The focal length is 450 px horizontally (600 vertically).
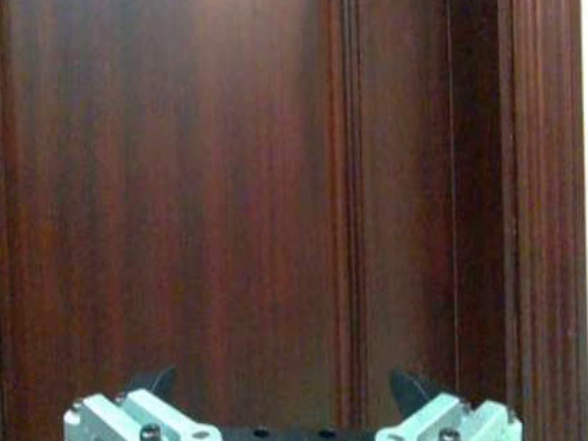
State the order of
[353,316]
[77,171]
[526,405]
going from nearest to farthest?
[526,405] < [77,171] < [353,316]

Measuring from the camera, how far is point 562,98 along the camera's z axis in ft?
1.538

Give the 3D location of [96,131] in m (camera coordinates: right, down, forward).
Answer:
(-0.231, -0.079, 0.508)

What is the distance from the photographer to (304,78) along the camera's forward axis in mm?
555

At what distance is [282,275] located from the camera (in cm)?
54.8

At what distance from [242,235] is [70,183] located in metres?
0.206

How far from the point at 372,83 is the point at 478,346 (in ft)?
0.870

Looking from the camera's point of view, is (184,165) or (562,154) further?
(184,165)

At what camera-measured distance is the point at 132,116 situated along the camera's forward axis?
0.516 m

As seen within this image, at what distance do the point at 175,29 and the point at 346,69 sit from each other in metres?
0.212

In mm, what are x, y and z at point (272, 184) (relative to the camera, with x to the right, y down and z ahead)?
(-27, -33, 547)

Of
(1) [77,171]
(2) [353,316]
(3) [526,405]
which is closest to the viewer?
(3) [526,405]

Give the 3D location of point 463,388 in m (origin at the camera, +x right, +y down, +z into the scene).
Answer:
(0.202, 0.151, 0.549)

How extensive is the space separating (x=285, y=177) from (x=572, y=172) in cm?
30.1

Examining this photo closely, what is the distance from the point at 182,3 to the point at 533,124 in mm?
399

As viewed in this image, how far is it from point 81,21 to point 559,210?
0.542 metres

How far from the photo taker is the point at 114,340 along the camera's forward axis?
511 mm

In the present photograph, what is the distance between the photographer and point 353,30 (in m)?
0.566

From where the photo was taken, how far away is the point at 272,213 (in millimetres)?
546

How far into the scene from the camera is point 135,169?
516mm

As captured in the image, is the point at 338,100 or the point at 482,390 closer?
the point at 482,390

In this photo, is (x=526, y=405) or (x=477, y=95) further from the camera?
(x=477, y=95)

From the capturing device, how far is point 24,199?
1.614 ft
